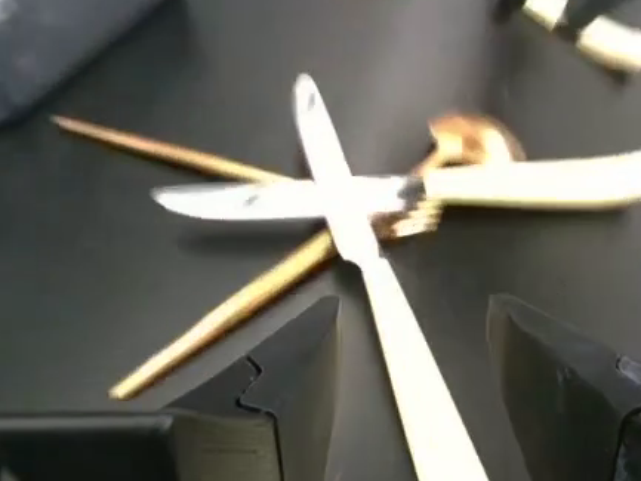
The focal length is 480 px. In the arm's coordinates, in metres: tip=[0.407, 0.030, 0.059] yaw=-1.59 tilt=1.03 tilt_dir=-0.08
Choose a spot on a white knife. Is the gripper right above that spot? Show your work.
White knife: at (450, 474)
Spot straight below the gripper: (385, 411)
Offset right in the picture ~ 0.018 m
Offset up in the picture ~ -0.021 m
Picture right, in the arm's axes = (cos(yaw), sin(yaw)) = (cos(-1.59), sin(-1.59)) = (-0.019, -1.000)
Picture up, in the arm's axes = (-sin(yaw), cos(yaw)) = (1.000, -0.019)
Move = offset right * picture right + offset up * picture up = 0.018 * (-0.019, -1.000) + (-0.021) * (1.000, -0.019) = (-0.021, -0.018) m
Goal = tip + move = (0.407, 0.030) + (-0.021, -0.018) = (0.386, 0.012) m
Distance to move = sqrt((-0.021)**2 + (-0.018)**2) = 0.028 m
Lined up (within 0.02 m)? 0.028 >= 0.02, so no
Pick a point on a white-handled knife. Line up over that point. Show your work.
White-handled knife: at (609, 182)
Spot straight below the gripper: (385, 411)
Offset right in the picture ~ 0.100 m
Offset up in the picture ~ 0.098 m
Picture right, in the arm's axes = (cos(yaw), sin(yaw)) = (cos(-1.59), sin(-1.59)) = (-0.019, -1.000)
Picture up, in the arm's axes = (-sin(yaw), cos(yaw)) = (1.000, -0.019)
Move = offset right * picture right + offset up * picture up = 0.100 * (-0.019, -1.000) + 0.098 * (1.000, -0.019) = (0.096, -0.102) m
Goal = tip + move = (0.407, 0.030) + (0.096, -0.102) = (0.503, -0.072) m
Distance to move = sqrt(0.096**2 + (-0.102)**2) = 0.140 m
Lined up to begin with (within 0.02 m)? 0.140 >= 0.02, so no
